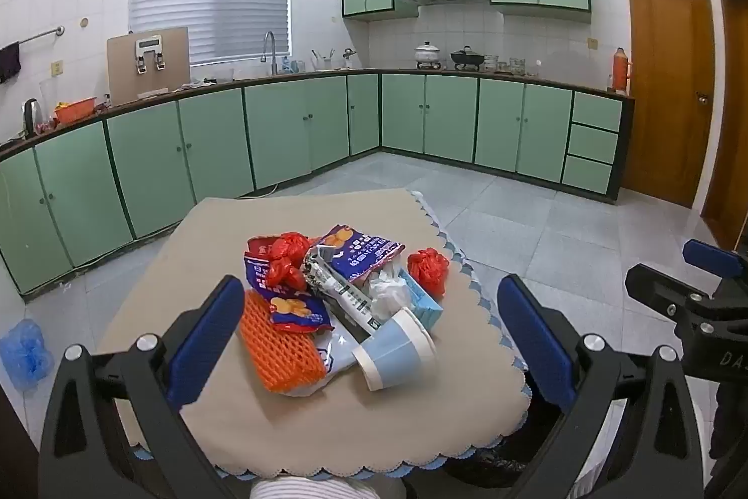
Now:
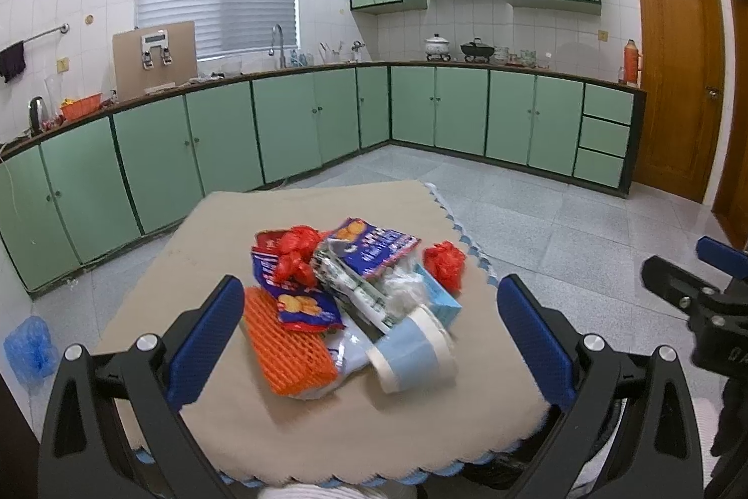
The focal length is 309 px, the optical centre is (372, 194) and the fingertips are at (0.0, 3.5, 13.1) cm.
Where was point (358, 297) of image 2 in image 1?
[346, 300]
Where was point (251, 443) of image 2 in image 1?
[245, 437]
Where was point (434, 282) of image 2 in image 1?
[417, 286]
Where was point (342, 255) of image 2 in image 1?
[331, 260]
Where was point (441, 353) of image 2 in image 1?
[423, 353]
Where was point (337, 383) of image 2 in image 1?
[325, 381]
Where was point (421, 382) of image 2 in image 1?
[404, 381]
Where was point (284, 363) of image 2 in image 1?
[276, 361]
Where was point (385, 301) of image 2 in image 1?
[370, 304]
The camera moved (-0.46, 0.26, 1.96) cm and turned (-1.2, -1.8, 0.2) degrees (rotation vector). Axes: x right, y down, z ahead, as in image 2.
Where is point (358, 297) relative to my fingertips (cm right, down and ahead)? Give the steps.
Same point in image 1: (346, 300)
Lens distortion: small
Without the rotation = (346, 300) rotated by (1.2, 1.8, -0.2) degrees = (356, 293)
Disparity in y = 293 - 297 = -4 px, too small to triangulate
Depth by eye: about 31.8 cm
Right of the camera: about -1.4 cm
Down from the camera: about 11.1 cm
From the fingertips = (right, down, depth) - fingertips = (-1.4, 11.1, 31.8) - (0.0, 3.5, 13.1) = (-1.4, 7.6, 18.7) cm
Between the fingers? no
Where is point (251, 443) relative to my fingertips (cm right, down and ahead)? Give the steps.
Same point in image 1: (245, 437)
Lens distortion: large, but it has little effect on this depth
Without the rotation = (245, 437) rotated by (1.2, 1.8, -0.2) degrees = (259, 424)
Disparity in y = 424 - 443 = -19 px
Pixels from centre = 424 - 194 = 230 px
Depth = (focal length * move down - pixels from centre * move ahead) / disparity = (309 * 0.26 - 230 * 1.96) / (-19) = (80.34 - 450.8) / (-19) = -370.46 / (-19) = 19.5 cm
Right of the camera: about -11.0 cm
Down from the camera: about 22.7 cm
From the fingertips = (right, down, depth) - fingertips = (-11.0, 22.7, 19.5) - (0.0, 3.5, 13.1) = (-11.0, 19.2, 6.4) cm
Between the fingers? no
